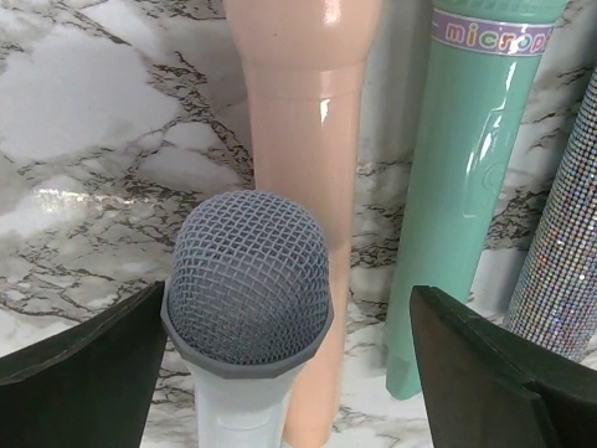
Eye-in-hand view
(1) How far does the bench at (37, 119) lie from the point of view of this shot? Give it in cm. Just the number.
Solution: 16.1
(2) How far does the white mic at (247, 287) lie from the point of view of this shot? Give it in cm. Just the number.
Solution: 12.1
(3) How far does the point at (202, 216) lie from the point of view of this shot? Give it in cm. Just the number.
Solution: 13.0
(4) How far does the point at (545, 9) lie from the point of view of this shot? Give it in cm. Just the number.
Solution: 13.5
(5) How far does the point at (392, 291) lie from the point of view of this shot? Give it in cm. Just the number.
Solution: 21.0
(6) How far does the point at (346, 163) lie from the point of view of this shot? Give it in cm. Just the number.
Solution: 15.2
